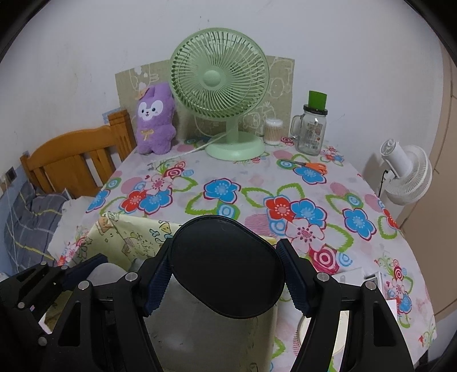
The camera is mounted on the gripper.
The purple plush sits 44.5 centimeters from the camera.
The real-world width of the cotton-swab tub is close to 5.4 centimeters.
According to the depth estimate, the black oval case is 9.6 centimeters from the camera.
